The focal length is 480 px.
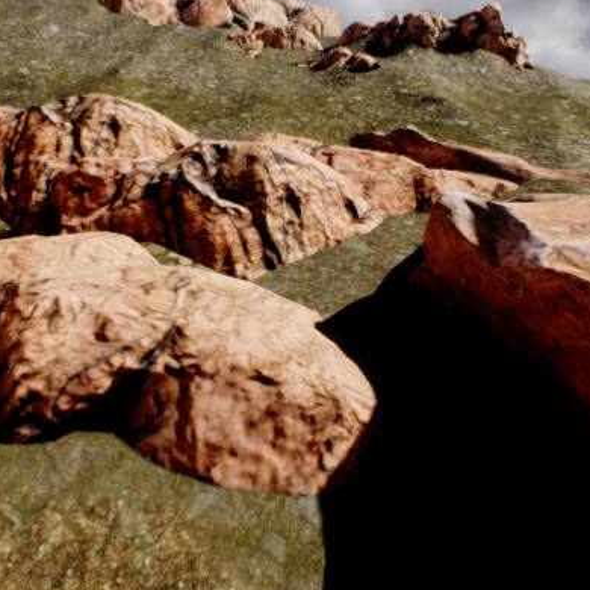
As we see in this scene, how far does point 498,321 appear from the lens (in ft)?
64.5

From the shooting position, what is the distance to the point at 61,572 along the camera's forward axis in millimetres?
13779

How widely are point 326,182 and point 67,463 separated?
20.6 meters

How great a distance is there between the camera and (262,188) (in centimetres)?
2745

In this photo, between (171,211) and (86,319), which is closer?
(86,319)

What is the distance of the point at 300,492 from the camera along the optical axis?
1536 centimetres

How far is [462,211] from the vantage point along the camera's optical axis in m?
19.6

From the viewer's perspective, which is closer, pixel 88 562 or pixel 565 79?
pixel 88 562

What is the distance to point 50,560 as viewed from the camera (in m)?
14.0

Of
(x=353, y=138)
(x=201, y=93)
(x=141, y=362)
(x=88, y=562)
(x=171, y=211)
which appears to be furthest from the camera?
(x=201, y=93)

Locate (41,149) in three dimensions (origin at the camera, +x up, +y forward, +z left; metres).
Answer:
(10.48, 33.87, 17.90)

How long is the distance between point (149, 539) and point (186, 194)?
1746 cm

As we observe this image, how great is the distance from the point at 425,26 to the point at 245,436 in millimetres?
70032

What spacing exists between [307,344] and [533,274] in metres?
8.34

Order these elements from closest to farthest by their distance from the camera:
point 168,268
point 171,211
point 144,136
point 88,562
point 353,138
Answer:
1. point 88,562
2. point 168,268
3. point 171,211
4. point 144,136
5. point 353,138

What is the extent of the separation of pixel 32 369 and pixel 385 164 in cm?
2622

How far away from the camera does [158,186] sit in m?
27.2

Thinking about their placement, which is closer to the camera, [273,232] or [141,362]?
[141,362]

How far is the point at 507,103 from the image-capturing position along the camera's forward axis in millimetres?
53016

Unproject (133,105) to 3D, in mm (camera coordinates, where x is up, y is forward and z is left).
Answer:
(15193, 37349, 12757)

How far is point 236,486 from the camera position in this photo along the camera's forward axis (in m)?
15.7

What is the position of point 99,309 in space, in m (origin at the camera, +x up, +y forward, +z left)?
(-0.42, 18.33, 7.23)

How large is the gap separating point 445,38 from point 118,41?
5082 cm
